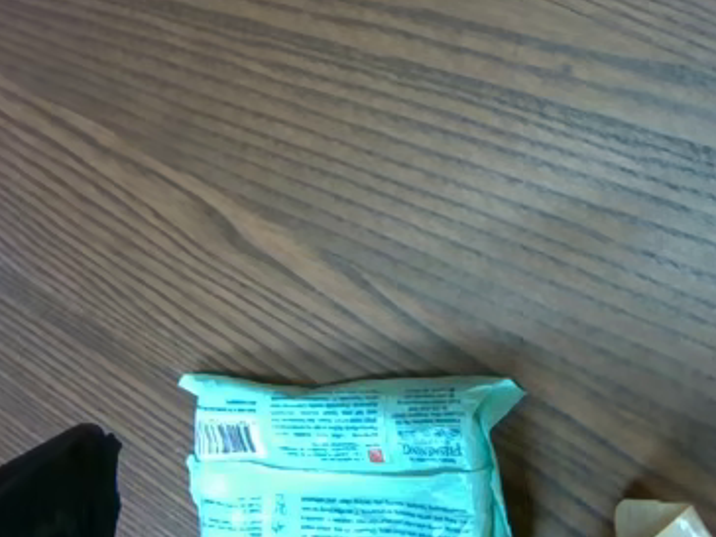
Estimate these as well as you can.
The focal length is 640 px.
Counting only the direction the gripper points, the small teal plastic snack packet @ (347,478) is ahead of the jaw tips by 3.4 in.
The along-axis distance from the fingertips to the small printed barcode @ (225,439) works out to 4.0 in.
In the photo, the small printed barcode @ (225,439) is found to the left of the gripper.
